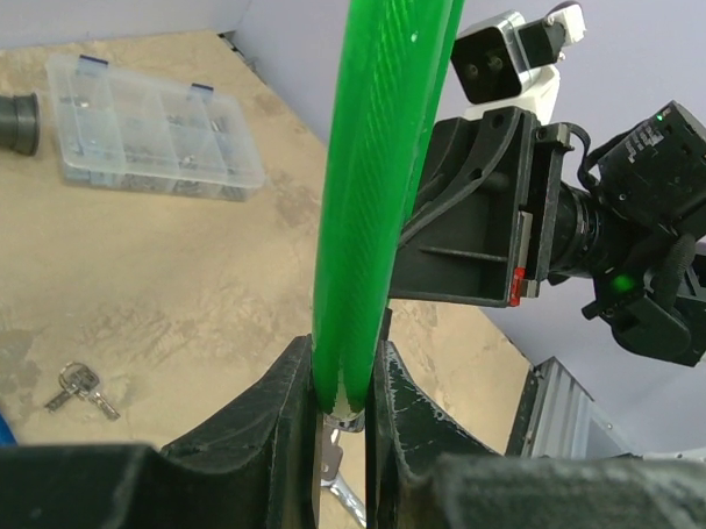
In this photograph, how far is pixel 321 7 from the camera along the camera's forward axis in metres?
0.731

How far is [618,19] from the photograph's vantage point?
0.566m

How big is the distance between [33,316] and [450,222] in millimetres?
335

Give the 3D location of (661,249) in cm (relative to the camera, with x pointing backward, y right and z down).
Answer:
(-29.3, 18.6, -0.9)

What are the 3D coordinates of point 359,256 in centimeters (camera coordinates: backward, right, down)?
(-8.2, 0.1, -0.1)

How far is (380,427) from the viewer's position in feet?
0.270

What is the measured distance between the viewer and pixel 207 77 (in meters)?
0.687

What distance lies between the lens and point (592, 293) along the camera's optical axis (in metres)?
0.731

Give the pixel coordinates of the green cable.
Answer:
(380,158)

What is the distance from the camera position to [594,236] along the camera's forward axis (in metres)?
0.295

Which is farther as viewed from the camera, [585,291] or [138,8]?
[585,291]

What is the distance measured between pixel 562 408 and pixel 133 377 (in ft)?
1.991

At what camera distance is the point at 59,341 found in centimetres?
39.4

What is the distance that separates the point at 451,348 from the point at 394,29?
2.100ft

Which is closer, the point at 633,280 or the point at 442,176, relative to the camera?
the point at 442,176

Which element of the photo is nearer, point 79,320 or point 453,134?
point 453,134

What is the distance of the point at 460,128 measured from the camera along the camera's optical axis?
0.274 m

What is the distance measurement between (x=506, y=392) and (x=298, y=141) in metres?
0.464
